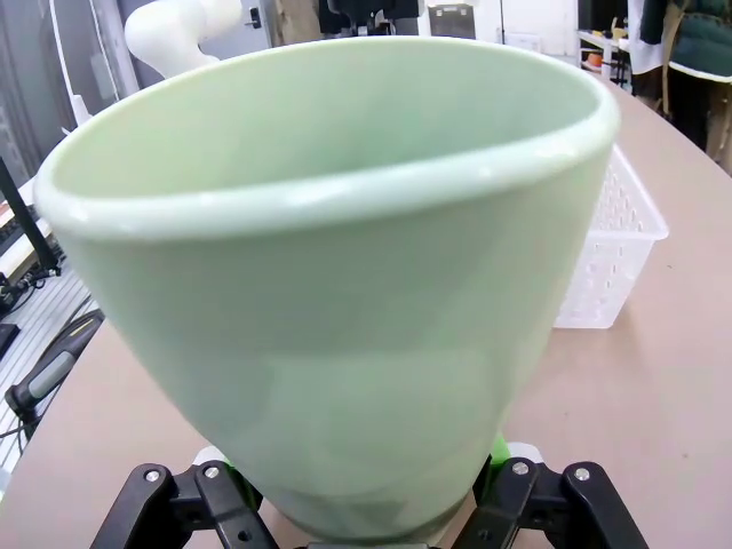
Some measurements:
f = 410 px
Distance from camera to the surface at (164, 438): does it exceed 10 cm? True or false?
true
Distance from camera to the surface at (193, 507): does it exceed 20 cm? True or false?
false
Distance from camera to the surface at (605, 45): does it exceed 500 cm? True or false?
false
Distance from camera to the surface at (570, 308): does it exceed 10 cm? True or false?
true
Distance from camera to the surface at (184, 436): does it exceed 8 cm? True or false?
true
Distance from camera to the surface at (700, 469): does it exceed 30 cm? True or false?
false
